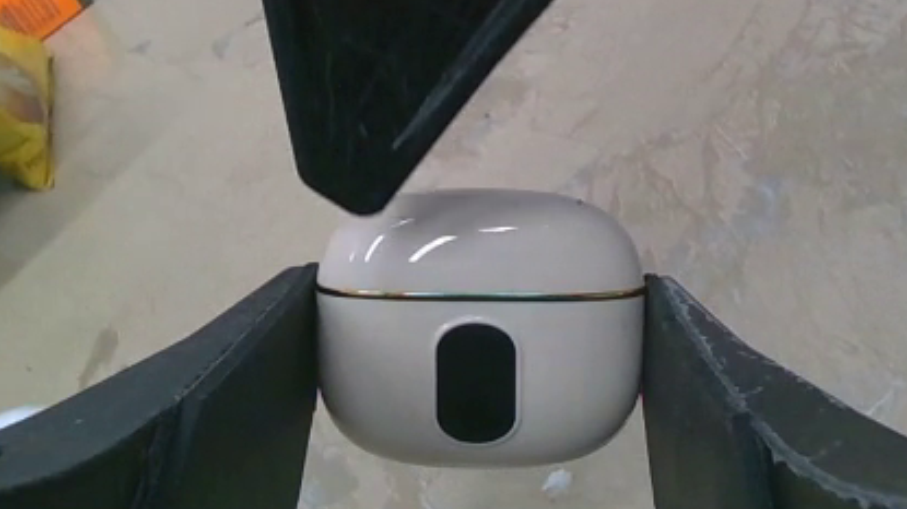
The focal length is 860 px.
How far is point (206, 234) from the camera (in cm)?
41.8
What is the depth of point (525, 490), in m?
0.28
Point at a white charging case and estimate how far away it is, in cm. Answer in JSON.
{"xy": [481, 311], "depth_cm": 12.8}
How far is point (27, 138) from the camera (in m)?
0.48
